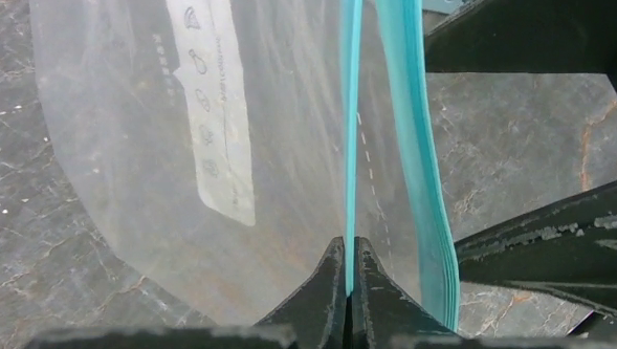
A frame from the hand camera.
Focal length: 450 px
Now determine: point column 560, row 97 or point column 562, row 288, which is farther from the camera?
Point column 560, row 97.
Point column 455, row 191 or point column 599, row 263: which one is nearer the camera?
Point column 599, row 263.
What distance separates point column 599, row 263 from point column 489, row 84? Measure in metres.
0.30 meters.
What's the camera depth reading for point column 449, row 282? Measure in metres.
0.11 meters.
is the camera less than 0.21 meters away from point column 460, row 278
Yes.
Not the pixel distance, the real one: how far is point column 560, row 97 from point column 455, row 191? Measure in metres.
0.14 meters.
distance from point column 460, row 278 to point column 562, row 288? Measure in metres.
0.03 meters.
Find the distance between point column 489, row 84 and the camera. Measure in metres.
0.37 meters.
